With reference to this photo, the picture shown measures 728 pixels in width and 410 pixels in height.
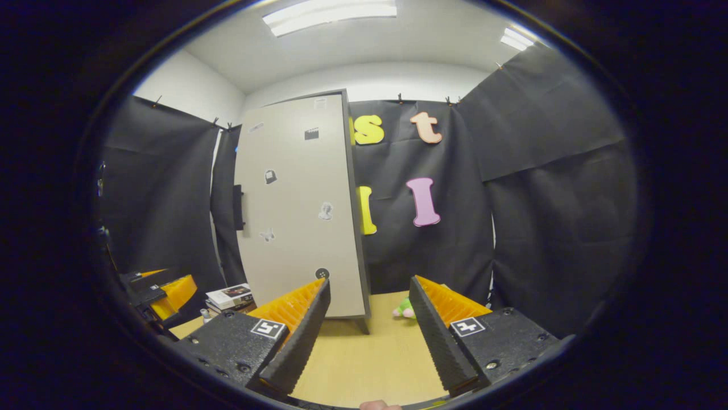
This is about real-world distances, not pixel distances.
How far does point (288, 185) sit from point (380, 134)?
81.2 cm

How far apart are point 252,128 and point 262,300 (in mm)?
616

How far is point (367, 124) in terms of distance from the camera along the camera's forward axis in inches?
41.18

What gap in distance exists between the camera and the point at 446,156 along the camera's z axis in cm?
95.3

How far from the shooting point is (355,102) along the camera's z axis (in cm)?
106.7

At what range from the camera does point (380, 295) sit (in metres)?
0.831

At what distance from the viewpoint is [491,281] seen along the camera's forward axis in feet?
2.841

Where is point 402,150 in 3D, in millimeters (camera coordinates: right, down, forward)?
(219, -394, 1011)

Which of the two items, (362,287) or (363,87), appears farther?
(363,87)

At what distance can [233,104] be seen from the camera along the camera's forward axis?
1036 millimetres

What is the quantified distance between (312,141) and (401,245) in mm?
750

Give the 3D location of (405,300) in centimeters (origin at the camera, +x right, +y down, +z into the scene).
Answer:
(14.8, 38.4, 58.7)

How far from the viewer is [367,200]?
1.014 metres

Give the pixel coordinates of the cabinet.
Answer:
(298,210)

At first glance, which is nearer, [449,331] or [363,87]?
[449,331]

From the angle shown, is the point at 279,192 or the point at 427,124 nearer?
the point at 279,192

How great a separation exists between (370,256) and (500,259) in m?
0.773

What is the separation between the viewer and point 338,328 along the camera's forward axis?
556 millimetres
